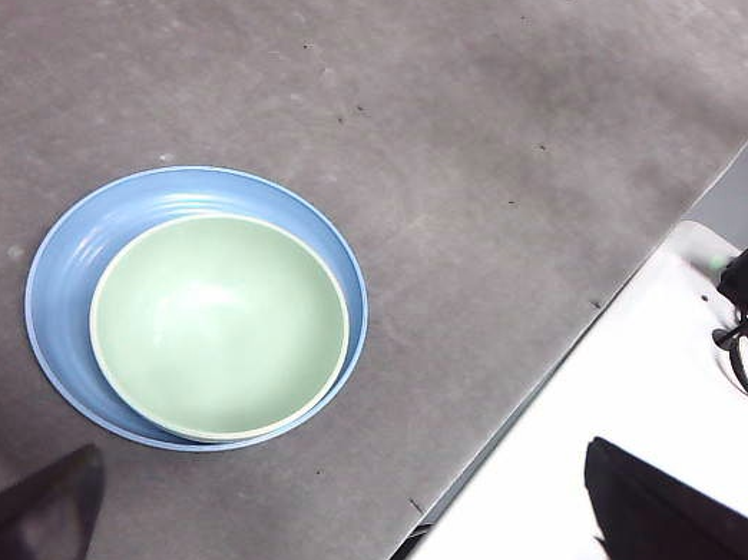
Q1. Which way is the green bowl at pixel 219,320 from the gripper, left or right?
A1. left

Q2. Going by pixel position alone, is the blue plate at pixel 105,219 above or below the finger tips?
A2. above

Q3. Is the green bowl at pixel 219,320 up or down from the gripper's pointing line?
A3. down

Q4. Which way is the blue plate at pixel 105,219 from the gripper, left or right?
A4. left

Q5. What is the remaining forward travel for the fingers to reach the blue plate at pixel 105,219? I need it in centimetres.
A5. 30.6

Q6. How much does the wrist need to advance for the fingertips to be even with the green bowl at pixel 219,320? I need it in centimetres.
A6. 27.6

